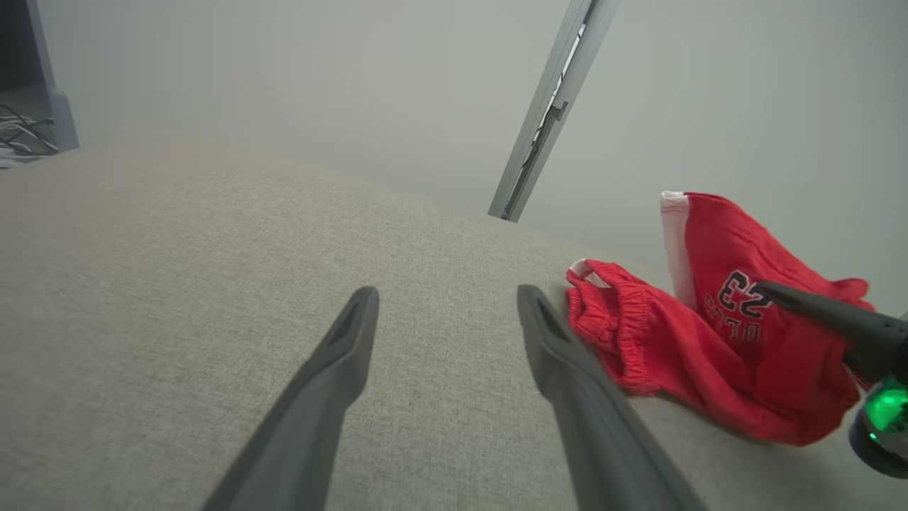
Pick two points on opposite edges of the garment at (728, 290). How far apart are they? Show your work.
Real size ~ 14.5 cm
Endpoints: (688, 406), (754, 218)
Size in the image = sqrt((754 - 688)**2 + (406 - 218)**2) = 199 px
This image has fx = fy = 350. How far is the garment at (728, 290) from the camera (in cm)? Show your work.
Depth = focal length * real size / size in the image = 350 * 14.5 / 199 = 25.5 cm
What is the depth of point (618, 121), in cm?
64.9
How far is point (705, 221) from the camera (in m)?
0.27
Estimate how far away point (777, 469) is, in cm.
22.8
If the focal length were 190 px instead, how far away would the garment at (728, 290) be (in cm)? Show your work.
Depth = focal length * real size / size in the image = 190 * 14.5 / 199 = 13.8 cm
